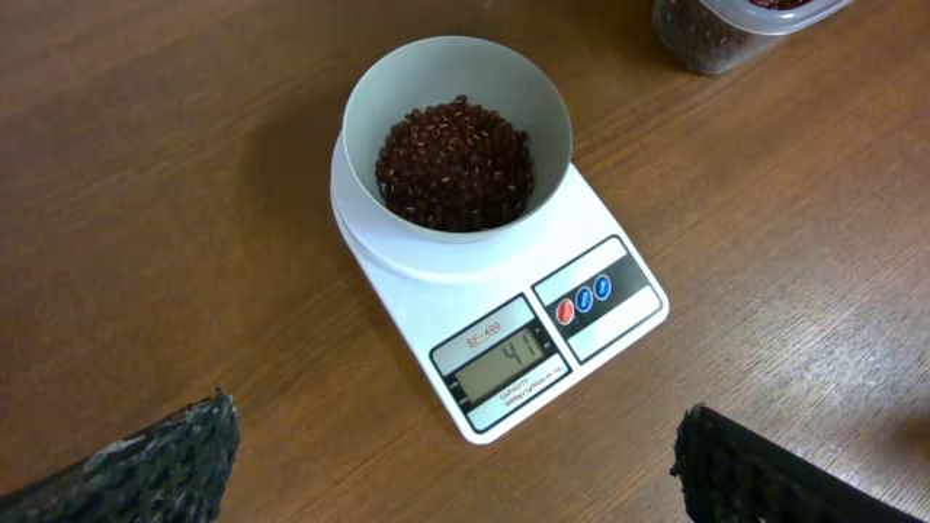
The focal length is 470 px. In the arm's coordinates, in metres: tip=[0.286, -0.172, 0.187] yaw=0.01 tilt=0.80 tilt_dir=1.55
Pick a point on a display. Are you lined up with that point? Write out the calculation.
Display: pixel (515, 355)
Spot straight below the gripper: (452, 430)
Error right in the picture ≈ 0.035 m
Error up in the picture ≈ 0.042 m
Picture right, in the arm's axes = (cos(yaw), sin(yaw)) = (cos(0.01), sin(0.01)) = (1.000, 0.010)
Picture up, in the arm's axes = (-sin(yaw), cos(yaw)) = (-0.010, 1.000)
Move = error right × picture right + error up × picture up = 0.035 × (1.000, 0.010) + 0.042 × (-0.010, 1.000) = (0.035, 0.042) m
Goal = tip + move = (0.286, -0.172) + (0.035, 0.042) = (0.321, -0.130) m
Distance to move = √(0.035² + 0.042²) = 0.055 m
Lined up (within 0.02 m)? 0.055 ≥ 0.02, so no
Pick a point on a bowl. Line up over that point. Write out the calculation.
Bowl: pixel (441, 67)
Spot straight below the gripper: (452, 430)
Error right in the picture ≈ -0.011 m
Error up in the picture ≈ 0.199 m
Picture right, in the arm's axes = (cos(yaw), sin(yaw)) = (cos(0.01), sin(0.01)) = (1.000, 0.010)
Picture up, in the arm's axes = (-sin(yaw), cos(yaw)) = (-0.010, 1.000)
Move = error right × picture right + error up × picture up = -0.011 × (1.000, 0.010) + 0.199 × (-0.010, 1.000) = (-0.013, 0.199) m
Goal = tip + move = (0.286, -0.172) + (-0.013, 0.199) = (0.273, 0.027) m
Distance to move = √((-0.013)² + 0.199²) = 0.199 m
Lined up before the move (within 0.02 m)? 0.199 ≥ 0.02, so no
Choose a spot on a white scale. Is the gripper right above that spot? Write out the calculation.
White scale: pixel (520, 305)
Spot straight below the gripper: (452, 430)
Error right in the picture ≈ 0.040 m
Error up in the picture ≈ 0.071 m
Picture right, in the arm's axes = (cos(yaw), sin(yaw)) = (cos(0.01), sin(0.01)) = (1.000, 0.010)
Picture up, in the arm's axes = (-sin(yaw), cos(yaw)) = (-0.010, 1.000)
Move = error right × picture right + error up × picture up = 0.040 × (1.000, 0.010) + 0.071 × (-0.010, 1.000) = (0.039, 0.071) m
Goal = tip + move = (0.286, -0.172) + (0.039, 0.071) = (0.325, -0.101) m
Distance to move = √(0.039² + 0.071²) = 0.081 m
Lined up (within 0.02 m)? 0.081 ≥ 0.02, so no
